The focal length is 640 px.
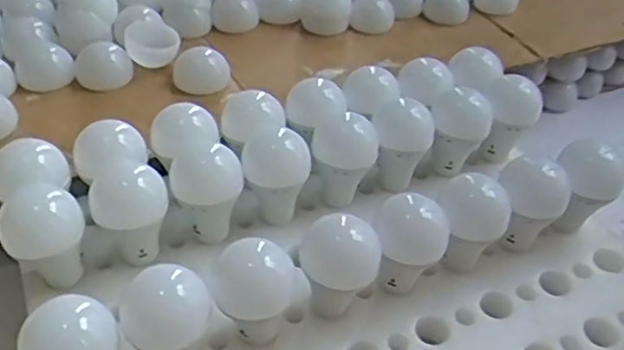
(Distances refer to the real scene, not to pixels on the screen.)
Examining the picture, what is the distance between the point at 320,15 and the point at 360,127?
32.0cm

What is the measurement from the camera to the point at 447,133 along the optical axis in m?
0.682

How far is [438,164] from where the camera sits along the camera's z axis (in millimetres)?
715

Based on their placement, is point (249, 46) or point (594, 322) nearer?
point (594, 322)

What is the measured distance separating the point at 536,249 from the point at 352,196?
19.4 centimetres

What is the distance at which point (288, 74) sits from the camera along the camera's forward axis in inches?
32.55

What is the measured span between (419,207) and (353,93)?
0.670 ft

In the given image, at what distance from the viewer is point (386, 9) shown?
35.97 inches

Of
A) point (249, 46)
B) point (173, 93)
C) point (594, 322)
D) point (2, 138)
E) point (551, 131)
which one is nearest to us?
point (594, 322)

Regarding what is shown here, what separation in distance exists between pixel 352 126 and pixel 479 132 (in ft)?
0.493

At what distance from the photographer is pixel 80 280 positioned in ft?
1.903

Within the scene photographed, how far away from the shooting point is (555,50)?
92.3cm

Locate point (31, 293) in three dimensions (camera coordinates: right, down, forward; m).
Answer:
(-0.250, 0.106, 0.573)

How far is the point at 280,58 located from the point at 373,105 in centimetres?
19.8

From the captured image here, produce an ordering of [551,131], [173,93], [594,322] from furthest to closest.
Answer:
[551,131] > [173,93] > [594,322]

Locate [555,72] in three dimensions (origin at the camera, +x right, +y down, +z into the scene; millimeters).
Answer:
(360, -152, 948)

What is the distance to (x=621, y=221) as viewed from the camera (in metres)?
0.809

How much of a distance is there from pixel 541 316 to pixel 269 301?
0.262 m

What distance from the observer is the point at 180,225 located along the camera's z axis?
61.1 cm

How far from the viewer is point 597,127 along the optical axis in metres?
0.968

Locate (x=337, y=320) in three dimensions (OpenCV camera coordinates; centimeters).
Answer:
(2.3, 12.8, 56.7)

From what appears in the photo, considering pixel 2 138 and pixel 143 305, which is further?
pixel 2 138

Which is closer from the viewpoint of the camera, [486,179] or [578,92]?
[486,179]
